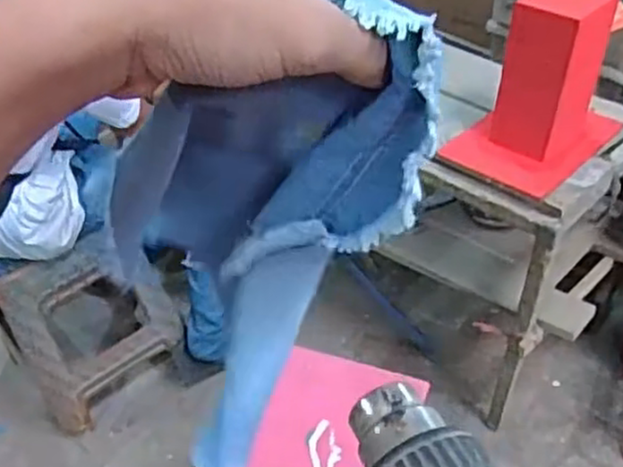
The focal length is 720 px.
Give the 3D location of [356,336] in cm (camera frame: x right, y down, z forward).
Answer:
(11.8, 27.1, 187.9)

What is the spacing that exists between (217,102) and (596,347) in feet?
5.70

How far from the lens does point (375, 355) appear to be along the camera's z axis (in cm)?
180.2

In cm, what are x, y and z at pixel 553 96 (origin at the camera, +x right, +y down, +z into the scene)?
(40.1, -22.7, 122.1)

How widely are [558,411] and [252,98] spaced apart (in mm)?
1582

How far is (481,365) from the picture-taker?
1.76 meters

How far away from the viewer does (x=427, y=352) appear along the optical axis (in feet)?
5.84

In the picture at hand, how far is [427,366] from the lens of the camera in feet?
5.67

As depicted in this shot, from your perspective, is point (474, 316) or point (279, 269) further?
point (474, 316)

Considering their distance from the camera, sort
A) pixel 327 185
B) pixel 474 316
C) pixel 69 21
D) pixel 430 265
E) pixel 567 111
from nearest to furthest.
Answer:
1. pixel 69 21
2. pixel 327 185
3. pixel 567 111
4. pixel 430 265
5. pixel 474 316

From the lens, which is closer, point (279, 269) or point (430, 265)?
point (279, 269)

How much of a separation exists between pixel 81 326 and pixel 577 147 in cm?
133.1

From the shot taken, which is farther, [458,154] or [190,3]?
[458,154]

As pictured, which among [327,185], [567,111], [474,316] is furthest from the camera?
[474,316]

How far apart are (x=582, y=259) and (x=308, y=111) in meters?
1.42

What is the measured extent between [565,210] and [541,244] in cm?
6.8

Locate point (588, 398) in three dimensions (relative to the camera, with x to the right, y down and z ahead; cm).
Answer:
(64.9, 38.8, 169.9)

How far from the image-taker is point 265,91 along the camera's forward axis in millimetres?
258

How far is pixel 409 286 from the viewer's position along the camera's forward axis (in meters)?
1.99

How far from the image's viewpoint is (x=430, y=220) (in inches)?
63.62

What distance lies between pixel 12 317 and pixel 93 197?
0.32 m

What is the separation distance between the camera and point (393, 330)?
6.161 ft

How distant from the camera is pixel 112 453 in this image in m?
1.62
